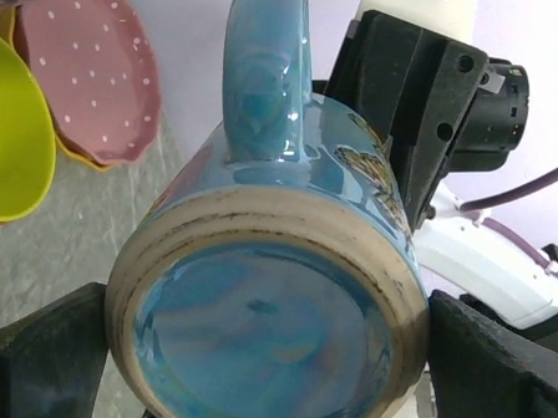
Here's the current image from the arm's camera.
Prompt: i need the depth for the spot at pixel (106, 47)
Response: 56.2 centimeters

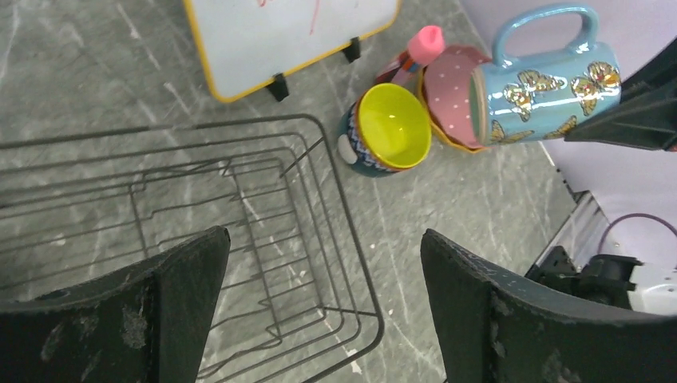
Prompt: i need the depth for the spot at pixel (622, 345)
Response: 4.7 centimeters

